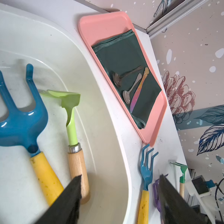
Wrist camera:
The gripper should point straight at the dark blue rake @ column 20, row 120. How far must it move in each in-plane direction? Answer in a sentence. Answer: The end effector points straight at the dark blue rake @ column 20, row 120 after shifting 131 millimetres to the left and 1 millimetre up.
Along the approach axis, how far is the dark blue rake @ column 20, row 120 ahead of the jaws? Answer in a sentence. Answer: Moving straight along its axis, the tool tip reaches the level of the dark blue rake @ column 20, row 120 after 81 millimetres.
